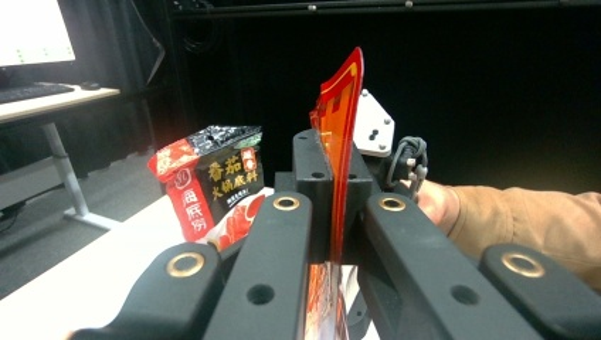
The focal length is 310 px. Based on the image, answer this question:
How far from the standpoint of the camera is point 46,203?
6.385 feet

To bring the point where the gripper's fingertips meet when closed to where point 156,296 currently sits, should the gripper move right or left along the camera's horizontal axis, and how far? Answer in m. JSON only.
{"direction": "left", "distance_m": 0.028}

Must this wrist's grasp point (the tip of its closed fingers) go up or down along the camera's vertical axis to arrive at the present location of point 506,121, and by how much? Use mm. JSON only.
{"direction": "up", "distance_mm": 160}

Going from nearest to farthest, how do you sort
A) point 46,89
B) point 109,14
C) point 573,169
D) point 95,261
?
point 95,261, point 573,169, point 46,89, point 109,14

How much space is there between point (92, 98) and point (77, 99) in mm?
51

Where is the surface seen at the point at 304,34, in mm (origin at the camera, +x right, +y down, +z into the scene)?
(14, -552, 1247)

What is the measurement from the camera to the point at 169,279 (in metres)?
0.054

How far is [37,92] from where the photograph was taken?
1256mm

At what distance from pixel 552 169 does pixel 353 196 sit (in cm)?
123.7

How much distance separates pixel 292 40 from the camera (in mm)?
1278

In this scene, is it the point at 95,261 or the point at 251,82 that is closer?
the point at 95,261

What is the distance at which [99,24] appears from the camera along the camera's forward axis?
210.8 cm

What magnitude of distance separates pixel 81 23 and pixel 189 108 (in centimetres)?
121.4

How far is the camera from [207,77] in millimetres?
1488

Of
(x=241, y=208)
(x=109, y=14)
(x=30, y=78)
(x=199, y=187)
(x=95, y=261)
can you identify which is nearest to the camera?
(x=199, y=187)

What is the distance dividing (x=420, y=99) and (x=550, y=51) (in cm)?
38.5

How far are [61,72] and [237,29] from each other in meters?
1.283

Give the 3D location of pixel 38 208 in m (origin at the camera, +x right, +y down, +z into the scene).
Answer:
(-1.611, 0.238, 1.879)

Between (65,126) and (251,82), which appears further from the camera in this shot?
(65,126)

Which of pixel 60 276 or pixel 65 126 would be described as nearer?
pixel 60 276

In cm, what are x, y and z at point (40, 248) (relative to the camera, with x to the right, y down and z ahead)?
(-131.3, 39.5, 153.9)

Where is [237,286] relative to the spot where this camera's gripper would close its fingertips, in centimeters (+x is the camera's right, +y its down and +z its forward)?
(-1.6, 2.5, -5.5)

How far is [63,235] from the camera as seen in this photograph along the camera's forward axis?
162.9cm

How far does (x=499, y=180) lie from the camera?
3.577 feet

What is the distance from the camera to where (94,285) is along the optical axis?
1.420 ft

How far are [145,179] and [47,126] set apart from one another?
77.5cm

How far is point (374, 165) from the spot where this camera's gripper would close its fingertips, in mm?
135
